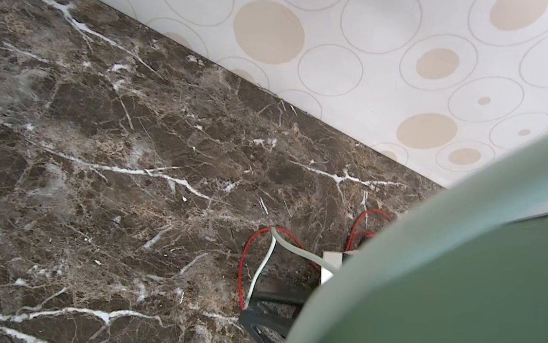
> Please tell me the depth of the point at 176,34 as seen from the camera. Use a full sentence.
Relative to the camera, the point at 176,34 sits at a depth of 51.4 centimetres.
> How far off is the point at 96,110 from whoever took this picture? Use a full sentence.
The z-distance from the camera to the point at 96,110 is 43.5 centimetres.
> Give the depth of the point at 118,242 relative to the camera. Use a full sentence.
Along the camera's viewing axis, the point at 118,242 is 39.9 centimetres out.
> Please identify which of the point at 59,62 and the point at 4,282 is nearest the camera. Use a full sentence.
From the camera's viewpoint, the closer of the point at 59,62 and the point at 4,282 is the point at 4,282.
